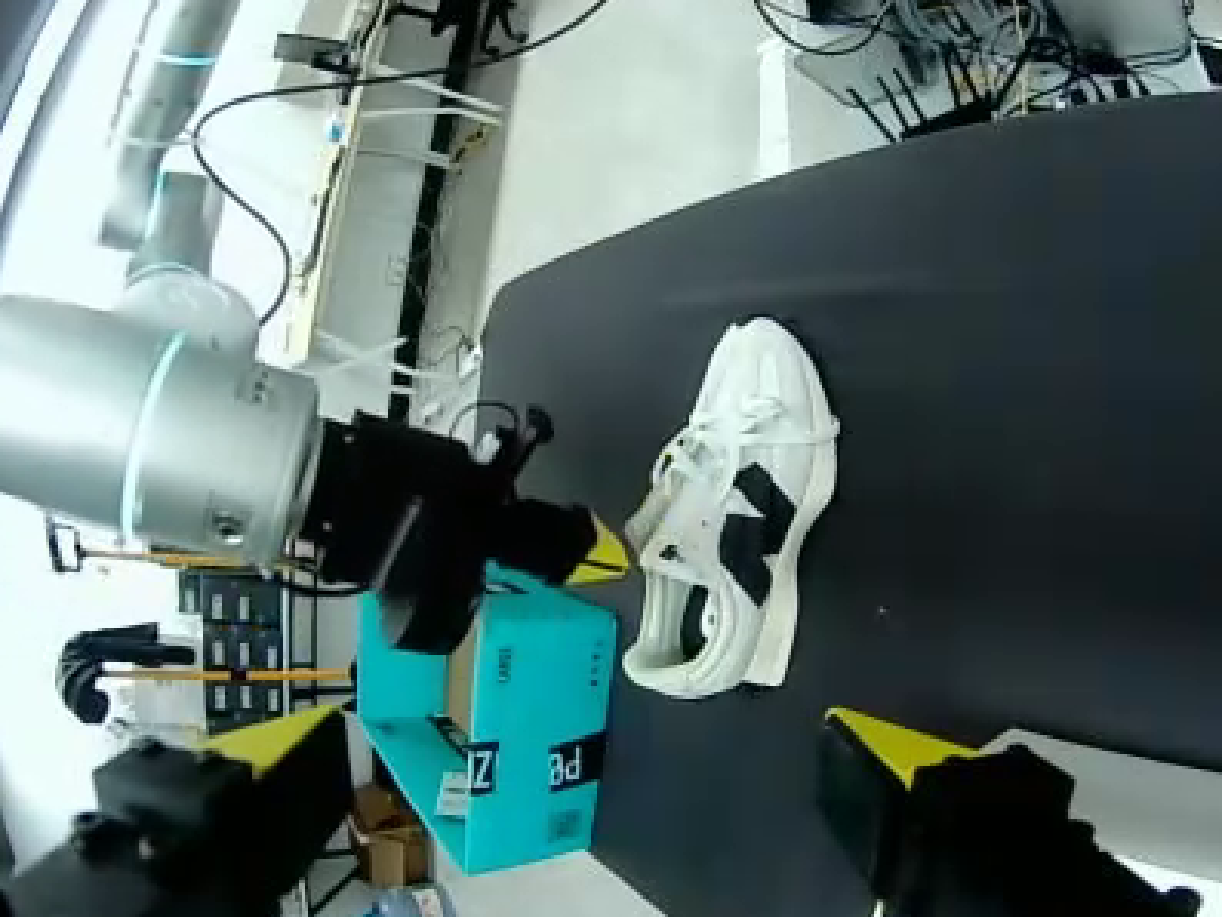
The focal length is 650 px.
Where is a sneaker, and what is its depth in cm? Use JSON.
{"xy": [740, 484], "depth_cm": 44.1}
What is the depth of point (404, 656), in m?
0.944
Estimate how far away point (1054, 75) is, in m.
0.702
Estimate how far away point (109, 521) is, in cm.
23.4
